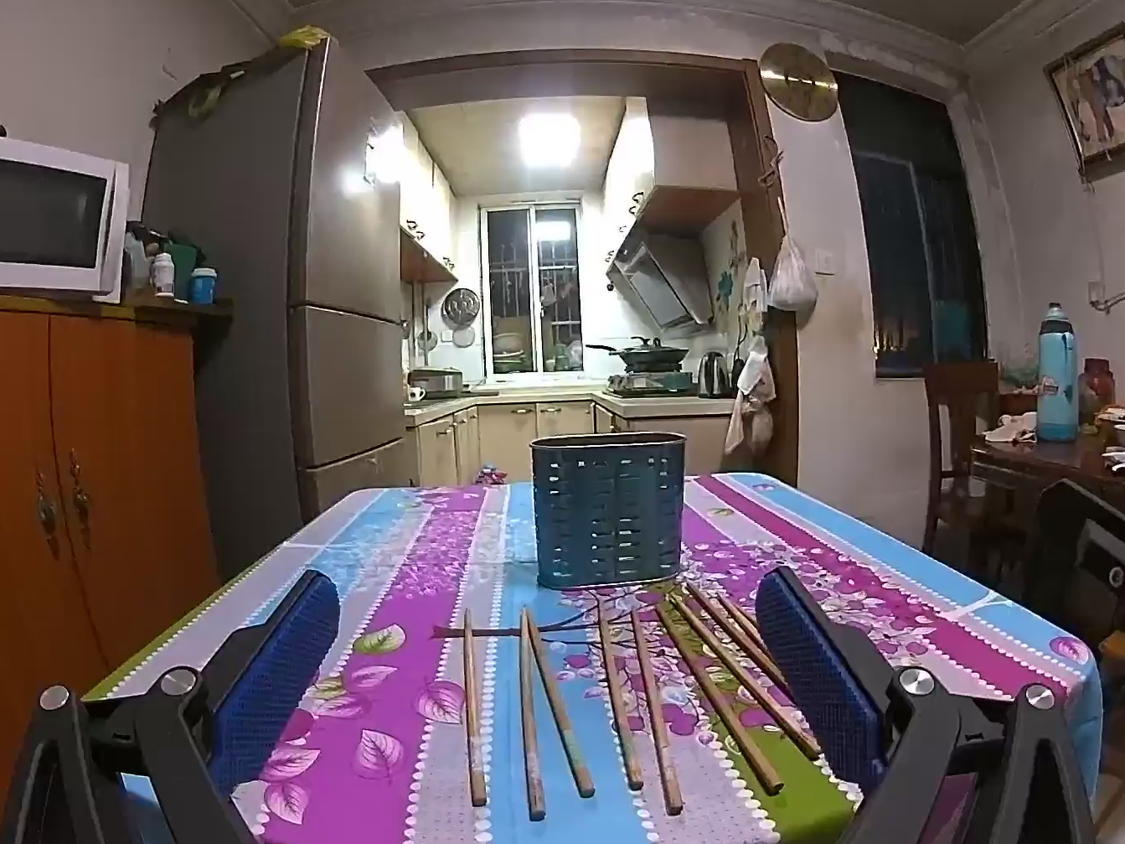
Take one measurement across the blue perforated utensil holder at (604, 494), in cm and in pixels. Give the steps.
Real span ≈ 14.1 cm
Edges: (535, 513), (681, 506)
Apparent span = √((681 - 535)² + (513 - 506)²) = 146 px
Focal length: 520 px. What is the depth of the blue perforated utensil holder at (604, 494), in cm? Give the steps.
Depth = focal length · real span / apparent span = 520 · 14.1 / 146 = 50.2 cm
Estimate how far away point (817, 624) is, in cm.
8.3
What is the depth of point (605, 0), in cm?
152.5
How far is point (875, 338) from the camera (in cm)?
165.7
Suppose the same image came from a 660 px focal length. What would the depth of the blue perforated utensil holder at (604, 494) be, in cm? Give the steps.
Depth = focal length · real span / apparent span = 660 · 14.1 / 146 = 63.7 cm
